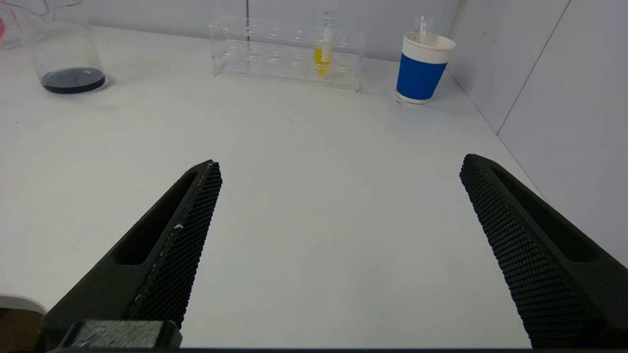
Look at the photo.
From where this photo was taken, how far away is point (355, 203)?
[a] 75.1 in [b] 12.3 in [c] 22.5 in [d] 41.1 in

[b] 12.3 in

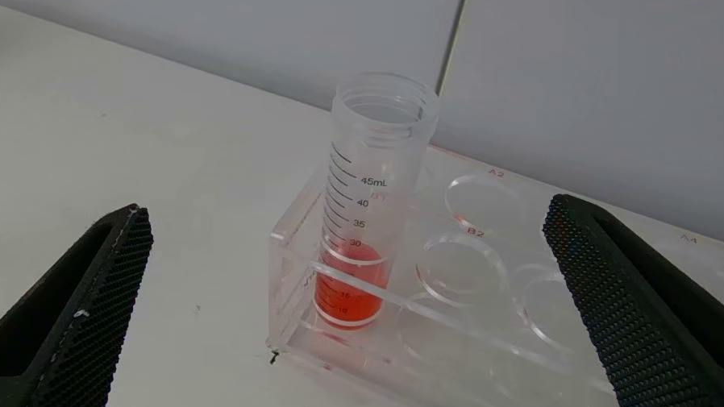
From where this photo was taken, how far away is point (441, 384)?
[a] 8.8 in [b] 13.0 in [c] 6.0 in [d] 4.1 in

[a] 8.8 in

